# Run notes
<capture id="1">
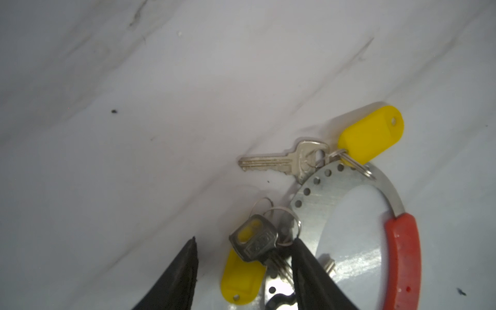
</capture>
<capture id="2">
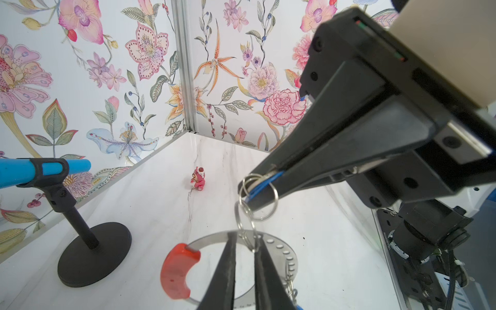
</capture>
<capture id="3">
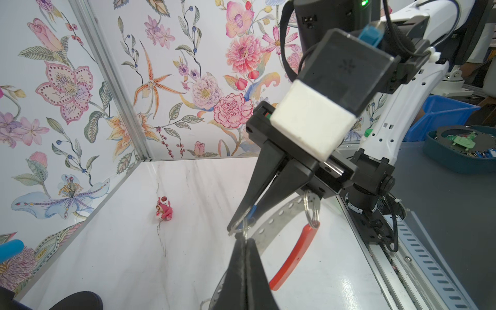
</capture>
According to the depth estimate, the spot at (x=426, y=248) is 36.4 cm from the camera.
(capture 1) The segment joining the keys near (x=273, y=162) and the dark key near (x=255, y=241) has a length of 4.2 cm.
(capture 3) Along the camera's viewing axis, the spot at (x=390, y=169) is 36.5 cm out.
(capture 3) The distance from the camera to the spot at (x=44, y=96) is 45.1 cm.
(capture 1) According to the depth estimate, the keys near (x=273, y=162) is 10.2 cm from the camera.
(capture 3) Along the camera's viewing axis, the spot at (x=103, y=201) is 57.3 cm out.
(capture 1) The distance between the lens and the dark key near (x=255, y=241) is 9.5 cm.
